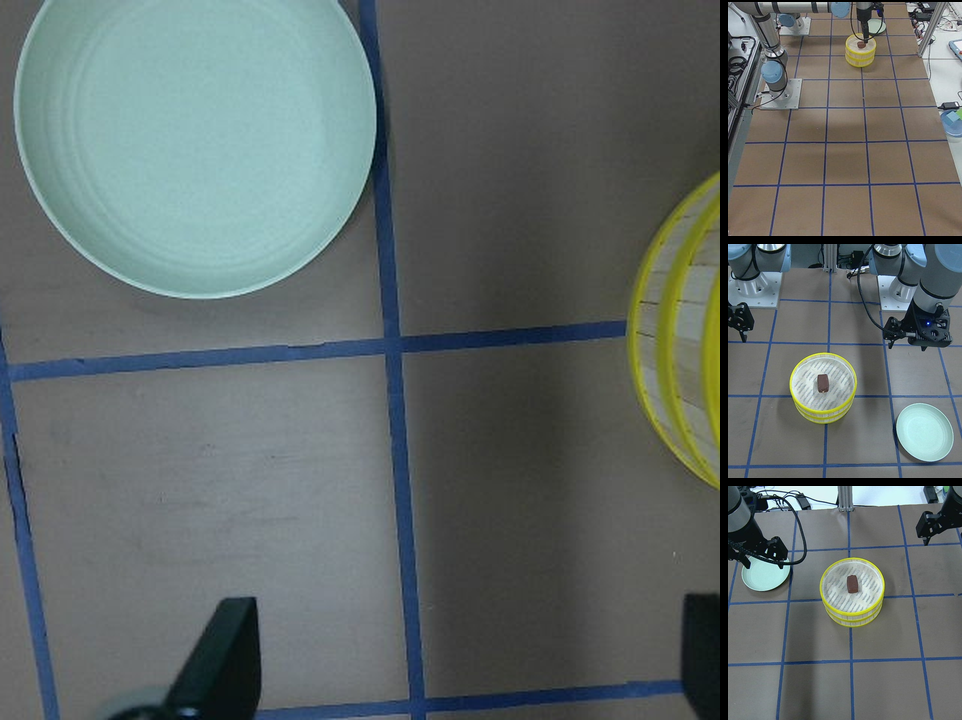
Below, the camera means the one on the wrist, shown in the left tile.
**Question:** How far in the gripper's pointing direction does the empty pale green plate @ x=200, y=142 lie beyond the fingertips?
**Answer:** 10.4 inches

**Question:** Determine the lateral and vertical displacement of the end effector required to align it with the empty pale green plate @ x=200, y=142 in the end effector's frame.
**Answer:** left by 5.4 inches, up by 6.3 inches

